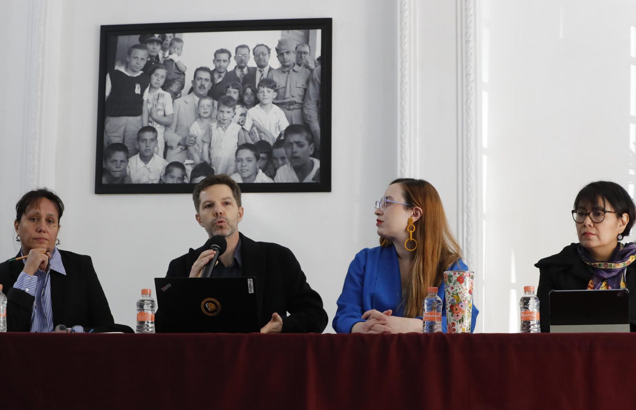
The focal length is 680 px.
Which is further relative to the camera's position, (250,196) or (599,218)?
(250,196)

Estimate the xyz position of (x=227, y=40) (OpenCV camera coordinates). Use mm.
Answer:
(-539, -979, 4078)

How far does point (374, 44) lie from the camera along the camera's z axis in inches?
158

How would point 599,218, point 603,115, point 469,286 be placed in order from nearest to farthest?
1. point 469,286
2. point 599,218
3. point 603,115

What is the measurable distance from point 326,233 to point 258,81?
979mm

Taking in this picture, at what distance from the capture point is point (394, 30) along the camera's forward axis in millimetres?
3973

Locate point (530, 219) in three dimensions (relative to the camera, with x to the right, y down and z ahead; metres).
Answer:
(1.19, 0.08, 3.83)

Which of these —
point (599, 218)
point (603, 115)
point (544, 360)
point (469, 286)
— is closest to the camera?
point (544, 360)

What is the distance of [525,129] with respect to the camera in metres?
3.89

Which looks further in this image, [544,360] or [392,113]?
[392,113]

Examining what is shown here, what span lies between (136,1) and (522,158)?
2.50 meters

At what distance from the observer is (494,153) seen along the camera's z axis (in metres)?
3.88

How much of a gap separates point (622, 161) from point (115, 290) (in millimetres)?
2982

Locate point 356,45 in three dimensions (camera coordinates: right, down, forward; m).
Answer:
(0.23, -0.94, 4.01)

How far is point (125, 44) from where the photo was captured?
13.6 feet

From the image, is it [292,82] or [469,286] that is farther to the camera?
[292,82]

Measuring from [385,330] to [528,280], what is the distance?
5.66 ft

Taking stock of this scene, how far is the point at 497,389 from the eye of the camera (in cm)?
174

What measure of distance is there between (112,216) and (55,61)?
1.02 metres

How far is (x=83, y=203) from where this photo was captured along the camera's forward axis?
4.09m

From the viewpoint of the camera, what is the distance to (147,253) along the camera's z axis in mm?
4035

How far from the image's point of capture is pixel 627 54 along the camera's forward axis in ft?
12.6

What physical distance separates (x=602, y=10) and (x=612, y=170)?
92cm
